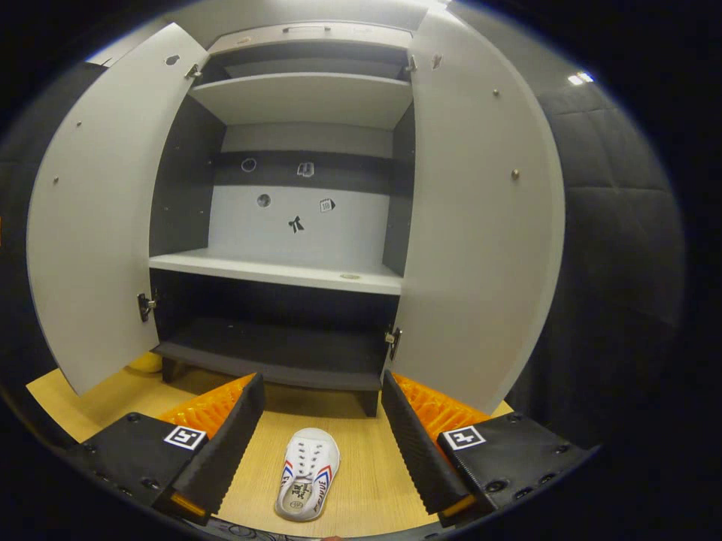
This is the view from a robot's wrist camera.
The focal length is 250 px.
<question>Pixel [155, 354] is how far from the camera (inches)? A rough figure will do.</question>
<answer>13 in</answer>
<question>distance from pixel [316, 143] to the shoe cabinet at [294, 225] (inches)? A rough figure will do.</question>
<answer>11 in</answer>
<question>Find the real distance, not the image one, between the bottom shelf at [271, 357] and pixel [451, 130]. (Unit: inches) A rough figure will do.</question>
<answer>20 in</answer>
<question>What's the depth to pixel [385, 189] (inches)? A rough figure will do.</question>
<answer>24 in</answer>
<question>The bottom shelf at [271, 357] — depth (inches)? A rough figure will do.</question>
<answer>16 in</answer>
